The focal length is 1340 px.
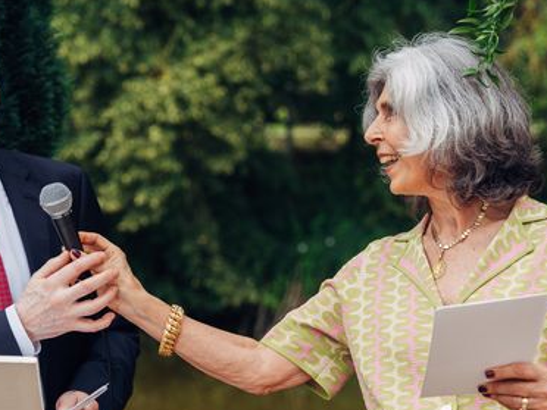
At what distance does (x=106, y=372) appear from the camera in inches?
113

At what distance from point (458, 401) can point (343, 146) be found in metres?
13.3

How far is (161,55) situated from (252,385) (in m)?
10.3

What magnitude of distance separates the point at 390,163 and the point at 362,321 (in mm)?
341

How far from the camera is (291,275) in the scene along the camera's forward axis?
14.1 m

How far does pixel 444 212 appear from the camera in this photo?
2927mm

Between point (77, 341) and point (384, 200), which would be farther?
point (384, 200)

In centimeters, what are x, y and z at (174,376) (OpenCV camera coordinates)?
(-91, 157, 1225)

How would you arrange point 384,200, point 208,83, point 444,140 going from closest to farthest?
point 444,140, point 208,83, point 384,200

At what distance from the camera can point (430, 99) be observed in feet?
9.18

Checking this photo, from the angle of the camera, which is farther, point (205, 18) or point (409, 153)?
point (205, 18)

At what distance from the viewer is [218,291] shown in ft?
44.2

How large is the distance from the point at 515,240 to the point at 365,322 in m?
0.36

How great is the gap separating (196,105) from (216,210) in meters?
2.11

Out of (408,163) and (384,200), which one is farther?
(384,200)

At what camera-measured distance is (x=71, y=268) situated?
257cm

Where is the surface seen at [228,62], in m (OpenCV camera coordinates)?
(-0.44, -1.39, 13.05)

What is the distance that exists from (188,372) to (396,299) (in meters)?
9.71

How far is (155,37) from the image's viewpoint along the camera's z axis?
1319cm

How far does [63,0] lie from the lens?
13040 mm

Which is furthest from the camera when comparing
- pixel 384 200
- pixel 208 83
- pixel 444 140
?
pixel 384 200

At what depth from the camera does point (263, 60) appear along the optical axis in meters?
13.3

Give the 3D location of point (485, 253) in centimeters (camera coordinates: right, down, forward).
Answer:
(44, 10, 280)
